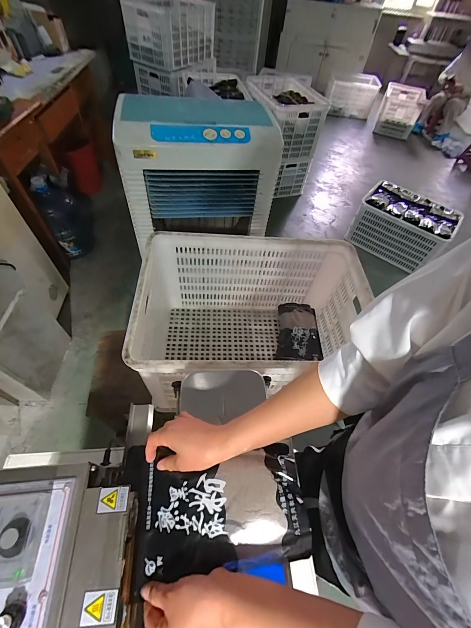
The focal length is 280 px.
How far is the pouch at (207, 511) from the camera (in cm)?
38.3
